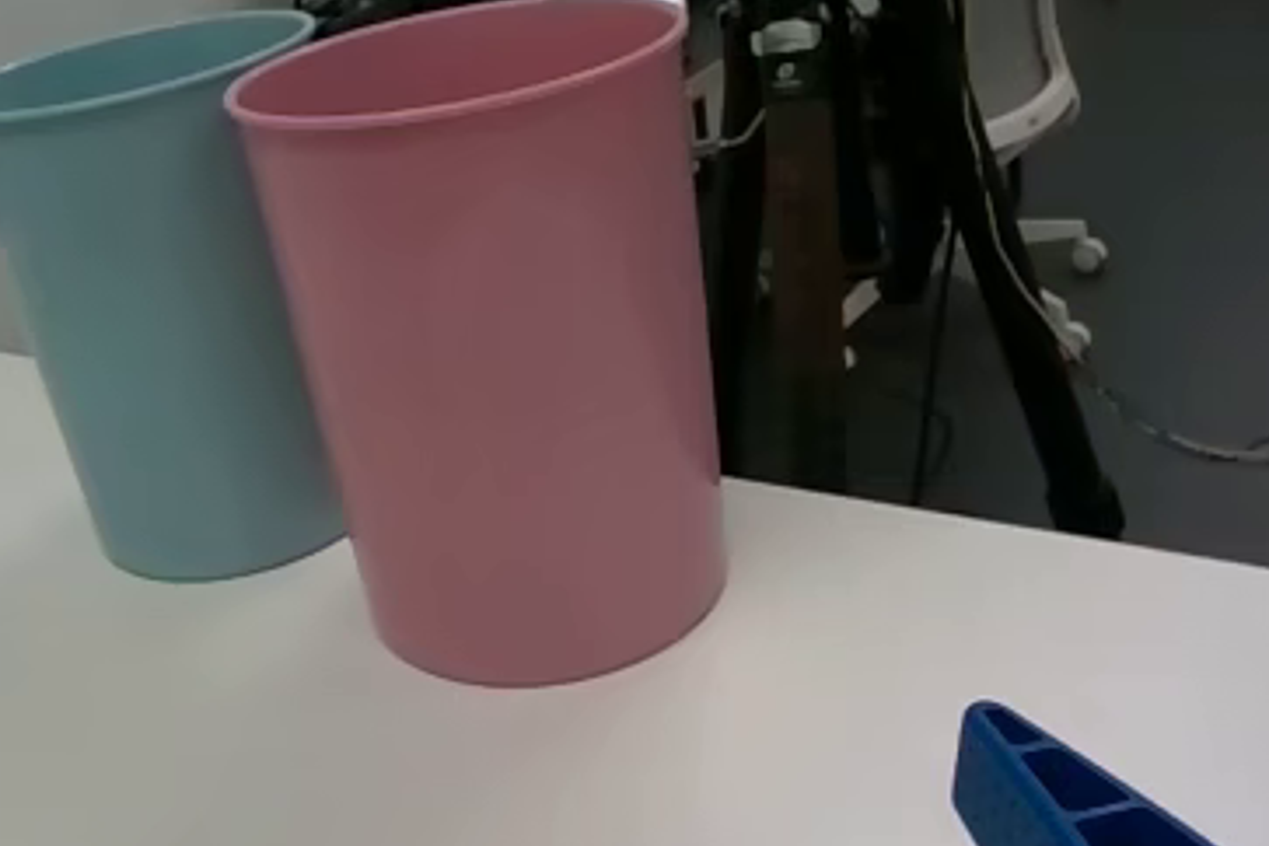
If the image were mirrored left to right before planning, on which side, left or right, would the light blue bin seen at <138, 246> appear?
Right
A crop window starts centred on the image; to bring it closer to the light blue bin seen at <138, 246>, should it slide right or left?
Left
